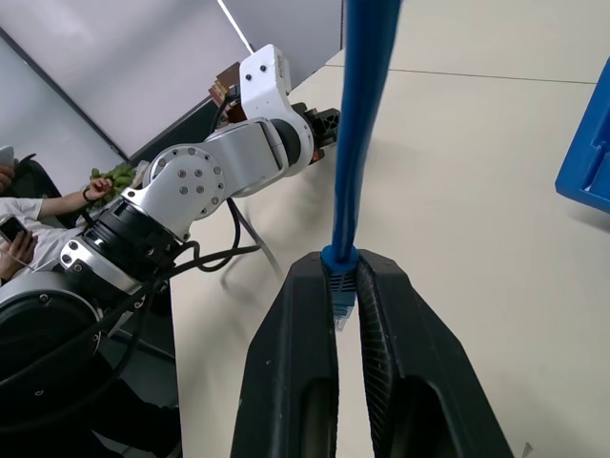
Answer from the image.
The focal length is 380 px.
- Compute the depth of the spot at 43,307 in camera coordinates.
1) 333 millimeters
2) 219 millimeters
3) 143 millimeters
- 2) 219 millimeters
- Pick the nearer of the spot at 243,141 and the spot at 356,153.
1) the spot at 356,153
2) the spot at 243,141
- 1) the spot at 356,153
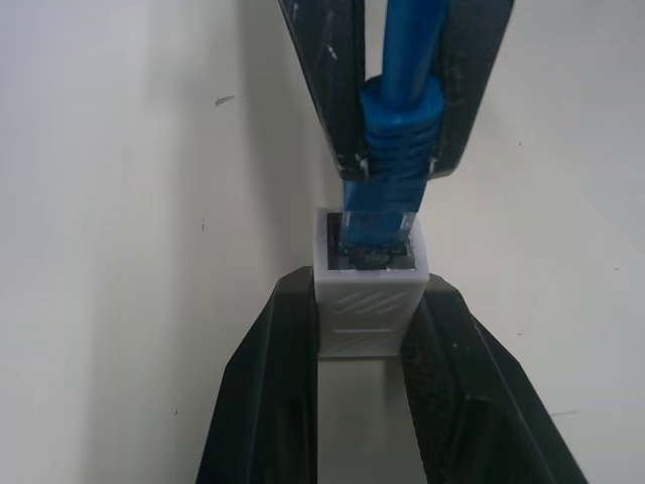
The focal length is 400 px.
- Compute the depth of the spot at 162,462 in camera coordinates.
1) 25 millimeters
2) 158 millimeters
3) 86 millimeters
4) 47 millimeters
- 3) 86 millimeters
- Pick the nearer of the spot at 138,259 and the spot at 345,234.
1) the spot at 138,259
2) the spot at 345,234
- 2) the spot at 345,234
